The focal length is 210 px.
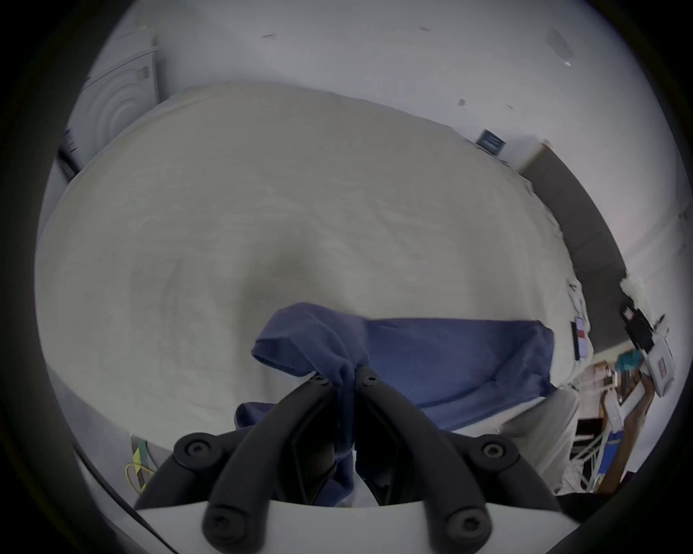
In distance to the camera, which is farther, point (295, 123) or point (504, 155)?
point (504, 155)

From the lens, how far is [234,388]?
0.19 metres

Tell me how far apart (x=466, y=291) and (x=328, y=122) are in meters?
0.56

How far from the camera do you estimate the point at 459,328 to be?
0.29 meters

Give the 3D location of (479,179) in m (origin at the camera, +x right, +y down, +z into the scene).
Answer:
(0.466, -0.344, 0.567)

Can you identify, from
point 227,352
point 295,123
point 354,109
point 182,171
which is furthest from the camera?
point 354,109

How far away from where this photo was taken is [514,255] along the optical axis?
0.44 metres

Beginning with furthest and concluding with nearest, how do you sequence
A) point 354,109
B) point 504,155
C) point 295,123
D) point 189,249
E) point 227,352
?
point 504,155
point 354,109
point 295,123
point 189,249
point 227,352

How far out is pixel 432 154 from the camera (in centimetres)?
53.6

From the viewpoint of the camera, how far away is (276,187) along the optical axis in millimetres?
318

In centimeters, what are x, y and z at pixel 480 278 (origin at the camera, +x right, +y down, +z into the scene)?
(27.2, 0.2, 36.2)

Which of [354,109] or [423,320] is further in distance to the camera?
[354,109]

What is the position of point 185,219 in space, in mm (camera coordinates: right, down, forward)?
(-258, -92, 252)

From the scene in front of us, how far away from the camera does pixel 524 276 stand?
42.1 cm

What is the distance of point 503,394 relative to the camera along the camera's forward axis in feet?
0.80

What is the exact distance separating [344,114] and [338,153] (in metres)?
0.29

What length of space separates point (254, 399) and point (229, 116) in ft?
2.21

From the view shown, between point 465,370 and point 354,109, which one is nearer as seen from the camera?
point 465,370

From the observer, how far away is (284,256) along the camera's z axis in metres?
0.27

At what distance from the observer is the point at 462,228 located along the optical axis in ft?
1.34

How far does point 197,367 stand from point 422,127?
100.2 centimetres

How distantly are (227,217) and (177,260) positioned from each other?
0.10 m

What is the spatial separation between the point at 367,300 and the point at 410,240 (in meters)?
0.14
